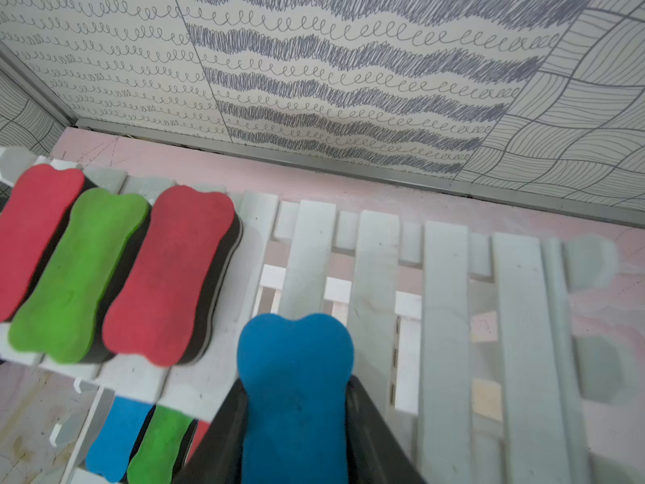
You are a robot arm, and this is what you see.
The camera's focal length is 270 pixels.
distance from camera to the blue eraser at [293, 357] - 9 centimeters
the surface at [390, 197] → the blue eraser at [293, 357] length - 41 centimeters
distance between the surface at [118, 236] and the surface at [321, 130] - 39 centimeters
